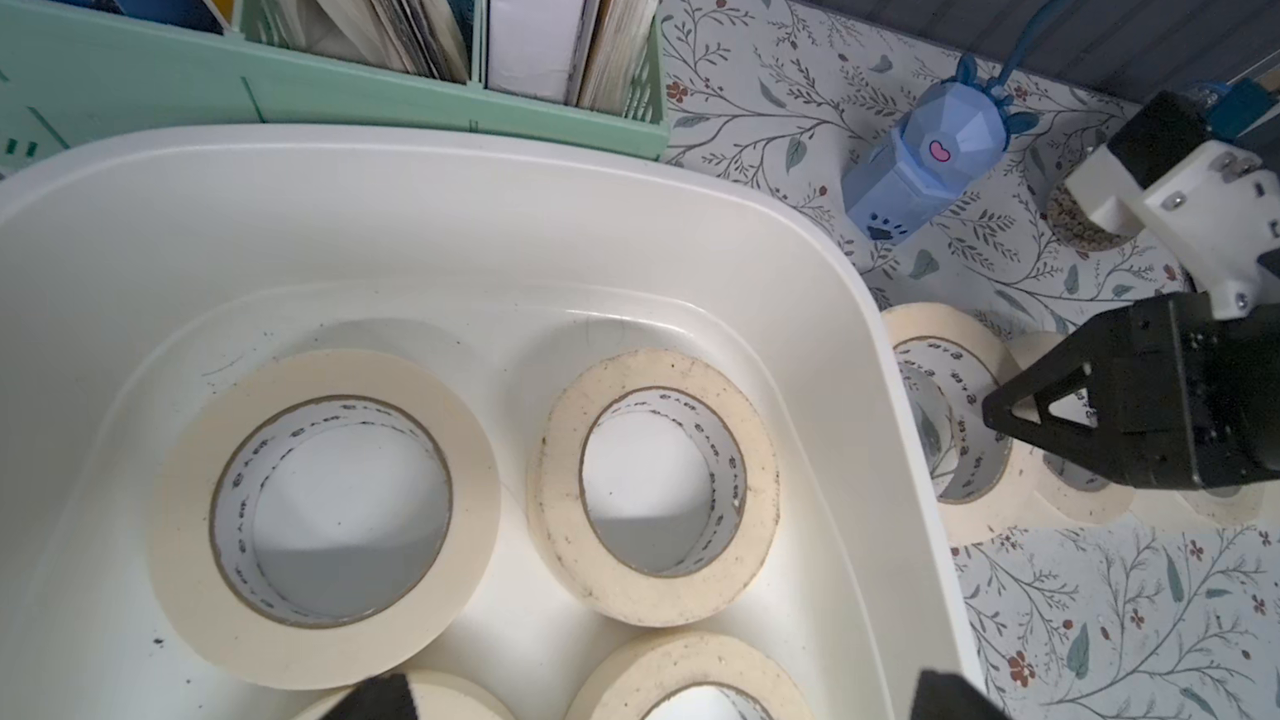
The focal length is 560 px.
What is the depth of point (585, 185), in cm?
23.1
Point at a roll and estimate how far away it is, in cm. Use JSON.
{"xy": [659, 383], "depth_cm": 26.5}
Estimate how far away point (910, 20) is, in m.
0.50
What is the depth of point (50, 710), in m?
0.20
